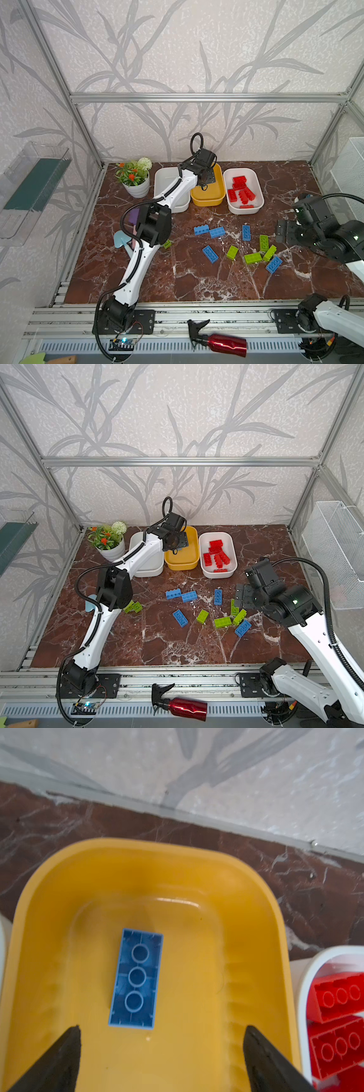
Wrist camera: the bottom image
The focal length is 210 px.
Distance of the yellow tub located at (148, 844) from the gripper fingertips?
4.0 inches away.

